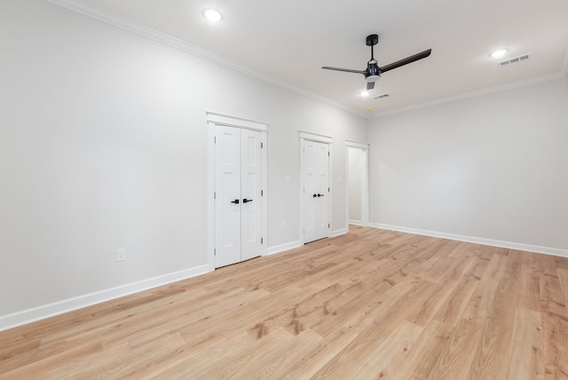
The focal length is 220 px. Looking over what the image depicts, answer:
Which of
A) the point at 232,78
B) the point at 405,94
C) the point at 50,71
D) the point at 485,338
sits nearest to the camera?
the point at 485,338

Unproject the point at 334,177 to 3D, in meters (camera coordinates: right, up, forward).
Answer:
(1.19, 0.30, 5.26)

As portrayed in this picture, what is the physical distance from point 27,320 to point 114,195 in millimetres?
1309

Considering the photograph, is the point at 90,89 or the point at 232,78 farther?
the point at 232,78

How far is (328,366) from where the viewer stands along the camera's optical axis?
1.55 m

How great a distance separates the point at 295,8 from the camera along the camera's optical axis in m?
2.35

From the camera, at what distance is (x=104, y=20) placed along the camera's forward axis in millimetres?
2424

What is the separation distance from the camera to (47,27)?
7.06ft

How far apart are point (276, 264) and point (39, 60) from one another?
11.6 feet

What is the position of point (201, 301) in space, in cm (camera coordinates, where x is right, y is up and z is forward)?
(-89, -121, 242)

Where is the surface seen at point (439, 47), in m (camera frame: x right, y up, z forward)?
(2.12, 1.94, 3.03)

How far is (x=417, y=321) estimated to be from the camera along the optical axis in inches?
80.3

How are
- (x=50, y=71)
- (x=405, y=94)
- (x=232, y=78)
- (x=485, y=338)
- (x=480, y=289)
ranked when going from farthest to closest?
(x=405, y=94) > (x=232, y=78) > (x=480, y=289) > (x=50, y=71) > (x=485, y=338)

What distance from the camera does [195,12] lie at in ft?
7.92

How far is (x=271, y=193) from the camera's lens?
3.94 meters

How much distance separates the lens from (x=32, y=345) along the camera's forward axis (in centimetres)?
177

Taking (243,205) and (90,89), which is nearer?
(90,89)

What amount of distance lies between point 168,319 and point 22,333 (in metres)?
1.17

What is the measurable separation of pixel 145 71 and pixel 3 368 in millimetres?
2918

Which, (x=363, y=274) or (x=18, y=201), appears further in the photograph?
(x=363, y=274)

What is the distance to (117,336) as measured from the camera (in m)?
1.87

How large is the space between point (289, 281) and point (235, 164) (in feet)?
6.13

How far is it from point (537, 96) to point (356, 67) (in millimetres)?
3416
